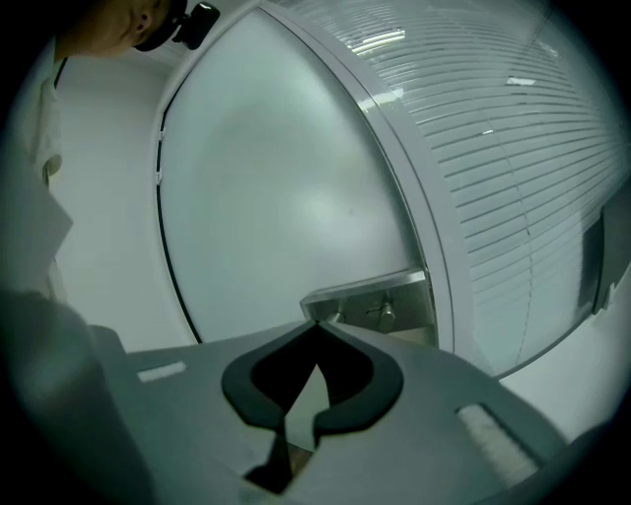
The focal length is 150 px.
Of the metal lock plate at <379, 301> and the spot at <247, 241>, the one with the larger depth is the spot at <247, 241>.
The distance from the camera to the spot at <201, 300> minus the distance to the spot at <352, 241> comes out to 17.1cm.
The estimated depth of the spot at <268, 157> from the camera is 24.8cm.
